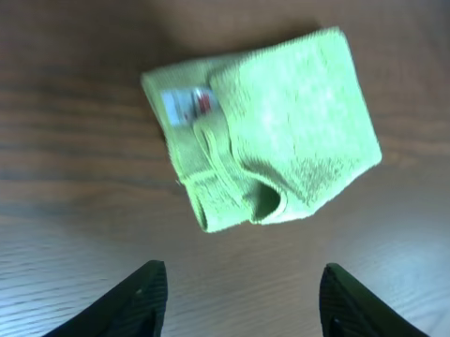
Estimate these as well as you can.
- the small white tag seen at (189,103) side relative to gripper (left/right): left
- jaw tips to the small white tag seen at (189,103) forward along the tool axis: 10.8 centimetres
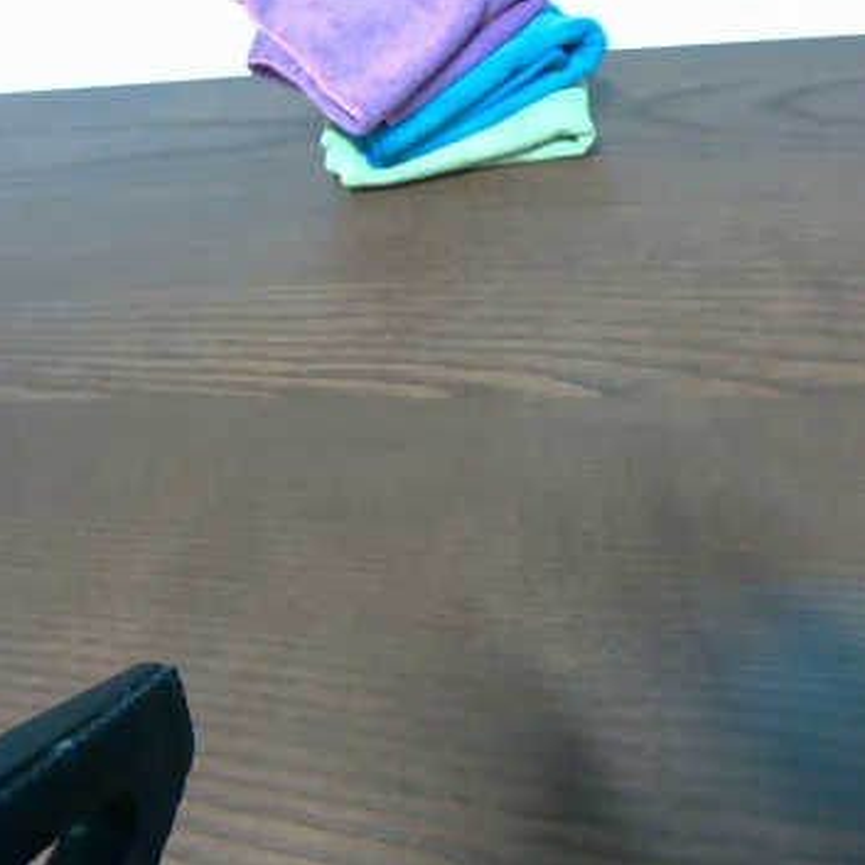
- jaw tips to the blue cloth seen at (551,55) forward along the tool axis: 42.0 centimetres
